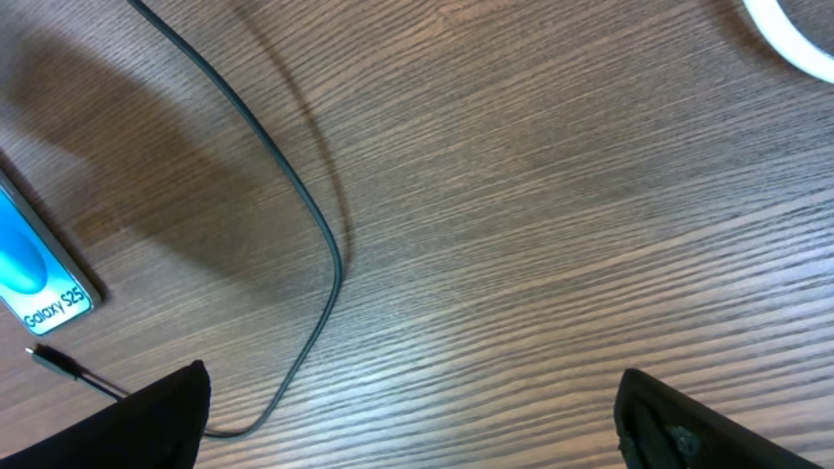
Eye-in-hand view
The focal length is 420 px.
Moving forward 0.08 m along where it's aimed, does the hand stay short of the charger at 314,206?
yes
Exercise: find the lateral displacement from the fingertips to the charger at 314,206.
Roughly 0.051 m left.
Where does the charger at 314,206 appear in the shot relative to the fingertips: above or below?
The charger at 314,206 appears above the fingertips in the shot.
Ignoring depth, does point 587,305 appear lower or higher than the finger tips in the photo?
In the photo, point 587,305 appears higher than the finger tips.
